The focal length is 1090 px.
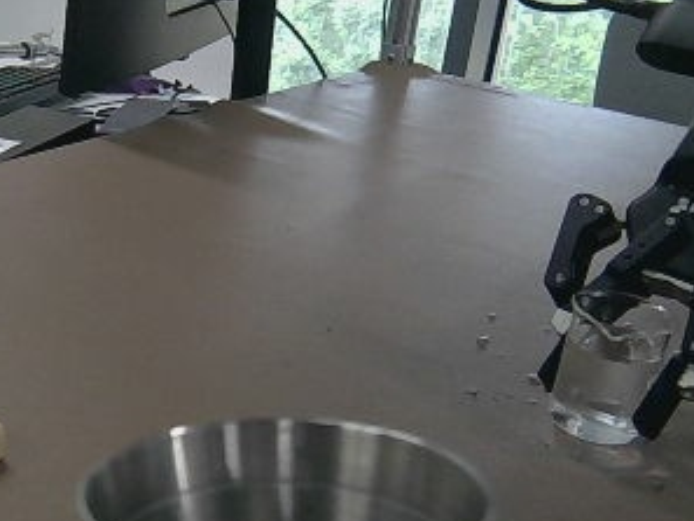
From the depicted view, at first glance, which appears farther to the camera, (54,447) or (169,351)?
(169,351)

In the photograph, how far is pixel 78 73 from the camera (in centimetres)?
94.9

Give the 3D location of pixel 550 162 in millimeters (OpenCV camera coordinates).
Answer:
(190, -92, 1072)

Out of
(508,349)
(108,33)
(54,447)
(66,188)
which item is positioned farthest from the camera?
(108,33)

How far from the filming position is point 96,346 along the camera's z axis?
0.57m

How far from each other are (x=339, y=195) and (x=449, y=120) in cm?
33.8

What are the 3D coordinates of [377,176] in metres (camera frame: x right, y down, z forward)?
(0.025, -0.072, 0.952)

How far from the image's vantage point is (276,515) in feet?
0.49

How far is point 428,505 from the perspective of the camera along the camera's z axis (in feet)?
0.47

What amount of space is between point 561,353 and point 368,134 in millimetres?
556

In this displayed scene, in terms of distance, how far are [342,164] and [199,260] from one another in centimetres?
28.7

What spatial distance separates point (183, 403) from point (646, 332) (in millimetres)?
222

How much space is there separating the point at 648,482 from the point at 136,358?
0.26 meters

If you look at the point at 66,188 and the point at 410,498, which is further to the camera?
the point at 66,188

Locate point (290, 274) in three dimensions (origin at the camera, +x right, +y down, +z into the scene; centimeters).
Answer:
(-3.7, 0.9, 71.1)

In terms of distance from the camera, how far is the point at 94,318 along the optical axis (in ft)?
1.99

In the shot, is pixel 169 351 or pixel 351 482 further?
pixel 169 351

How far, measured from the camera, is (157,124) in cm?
101.5

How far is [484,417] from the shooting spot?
1.858ft

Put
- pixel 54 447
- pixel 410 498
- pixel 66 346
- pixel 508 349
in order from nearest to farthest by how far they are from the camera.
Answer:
pixel 410 498
pixel 54 447
pixel 66 346
pixel 508 349

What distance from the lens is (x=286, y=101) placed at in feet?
3.86

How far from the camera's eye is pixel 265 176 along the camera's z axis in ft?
2.98
